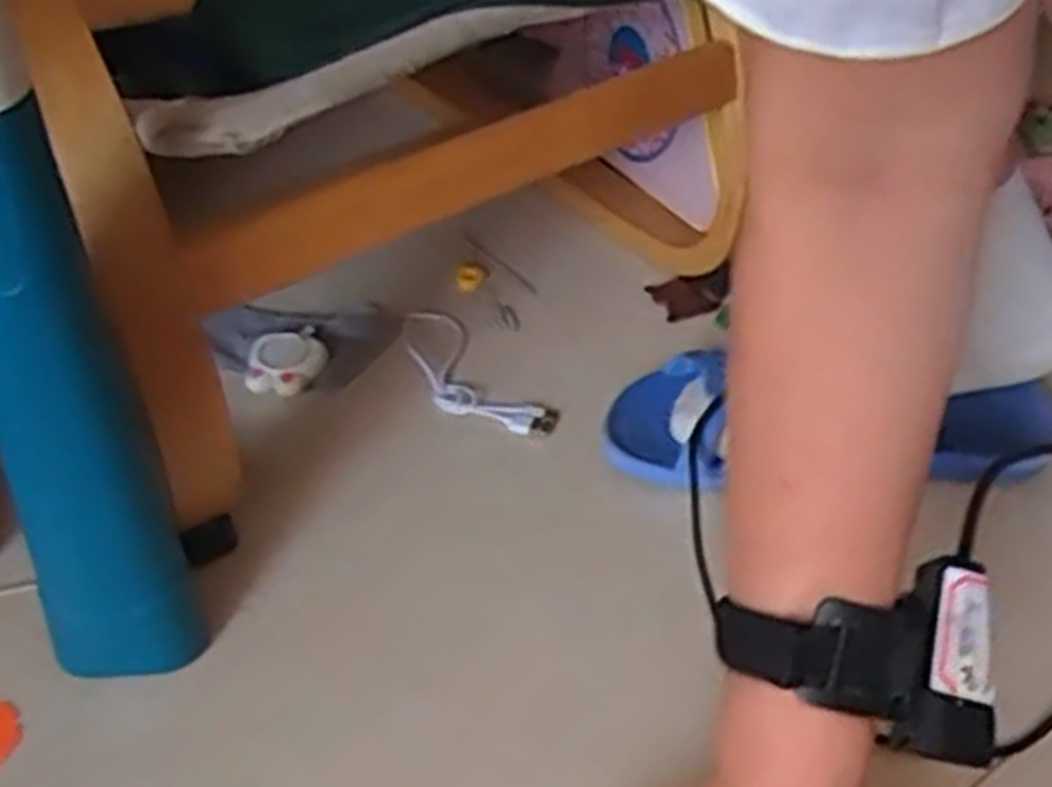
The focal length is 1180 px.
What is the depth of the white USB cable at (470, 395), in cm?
76.2
